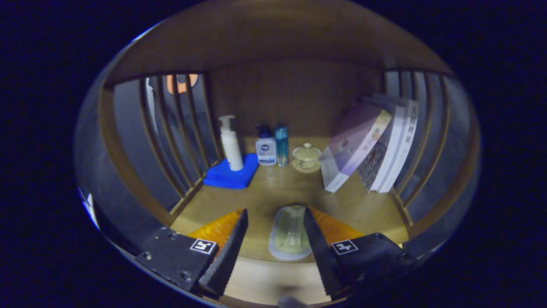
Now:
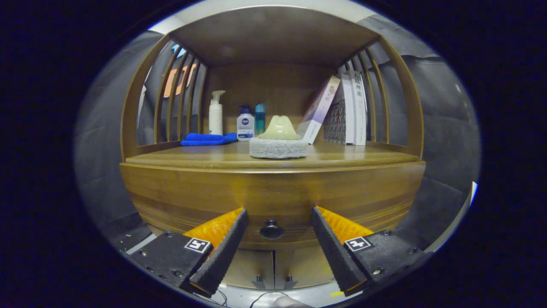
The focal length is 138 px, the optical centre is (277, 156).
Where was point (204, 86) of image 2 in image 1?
[209, 100]
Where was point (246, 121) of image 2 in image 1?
[266, 147]
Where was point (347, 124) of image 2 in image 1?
[379, 174]
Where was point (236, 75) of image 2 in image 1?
[244, 82]
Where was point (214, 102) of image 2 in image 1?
[225, 130]
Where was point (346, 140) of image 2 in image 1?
[371, 187]
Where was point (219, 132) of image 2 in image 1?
[239, 164]
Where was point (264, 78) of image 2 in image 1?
[284, 84]
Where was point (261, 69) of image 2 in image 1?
[278, 71]
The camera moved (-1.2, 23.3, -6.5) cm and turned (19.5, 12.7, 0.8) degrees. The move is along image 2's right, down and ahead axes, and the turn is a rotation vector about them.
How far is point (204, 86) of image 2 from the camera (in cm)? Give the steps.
Match in image 1: (209, 100)
Lens distortion: too large to triangulate
Depth ~ 40.5 cm
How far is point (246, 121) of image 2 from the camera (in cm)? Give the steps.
Match in image 1: (266, 147)
Lens distortion: too large to triangulate
Depth ~ 42.8 cm
